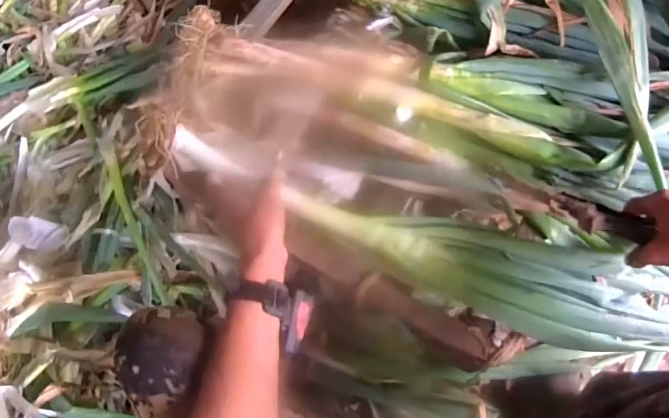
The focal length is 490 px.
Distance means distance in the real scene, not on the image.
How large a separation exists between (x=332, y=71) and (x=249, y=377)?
0.37m

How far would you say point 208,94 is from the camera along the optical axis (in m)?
0.66

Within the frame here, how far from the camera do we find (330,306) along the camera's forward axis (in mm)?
833

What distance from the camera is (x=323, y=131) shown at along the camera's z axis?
2.091ft

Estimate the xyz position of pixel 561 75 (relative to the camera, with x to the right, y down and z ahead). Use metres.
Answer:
(0.285, -0.166, 0.559)

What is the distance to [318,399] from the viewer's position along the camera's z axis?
738 mm

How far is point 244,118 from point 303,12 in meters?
0.59

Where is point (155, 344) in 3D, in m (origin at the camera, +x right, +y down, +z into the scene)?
(-0.166, 0.127, 0.422)

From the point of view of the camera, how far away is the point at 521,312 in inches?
20.40

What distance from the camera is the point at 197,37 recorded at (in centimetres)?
63.6

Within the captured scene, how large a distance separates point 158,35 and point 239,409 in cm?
86.7

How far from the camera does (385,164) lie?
616 mm

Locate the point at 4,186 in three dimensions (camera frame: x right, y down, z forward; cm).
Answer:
(-79.8, -2.7, 99.2)

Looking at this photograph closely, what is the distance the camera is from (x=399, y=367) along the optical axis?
0.79 m

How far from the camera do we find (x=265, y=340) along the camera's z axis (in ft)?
1.47
